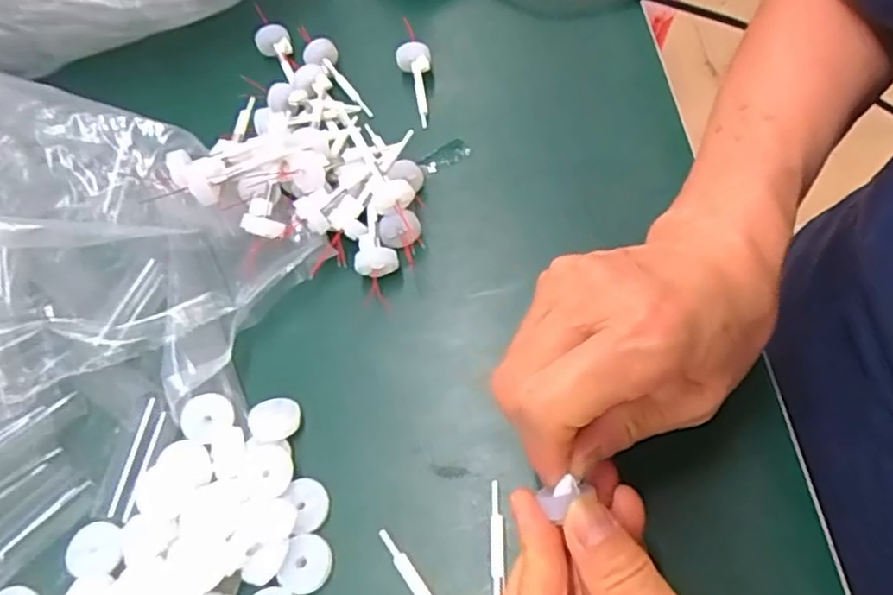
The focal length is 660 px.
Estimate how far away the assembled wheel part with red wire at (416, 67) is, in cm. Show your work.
Edges: (404, 18), (426, 128)
Real size ≈ 6.8 cm
Size in pixels = √((426 − 404)² + (128 − 18)²) = 112 px
Distance = focal length × real size ÷ size in pixels = 660 × 6.8 ÷ 112 = 40.1 cm
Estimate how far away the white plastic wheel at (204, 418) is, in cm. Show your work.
Edges: (179, 418), (235, 418)
Real size ≈ 2.4 cm
Size in pixels = 235 − 179 = 56 px
Distance = focal length × real size ÷ size in pixels = 660 × 2.4 ÷ 56 = 28.3 cm
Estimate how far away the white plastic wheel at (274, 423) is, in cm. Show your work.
Edges: (247, 420), (302, 420)
Real size ≈ 2.4 cm
Size in pixels = 302 − 247 = 55 px
Distance = focal length × real size ÷ size in pixels = 660 × 2.4 ÷ 55 = 28.8 cm
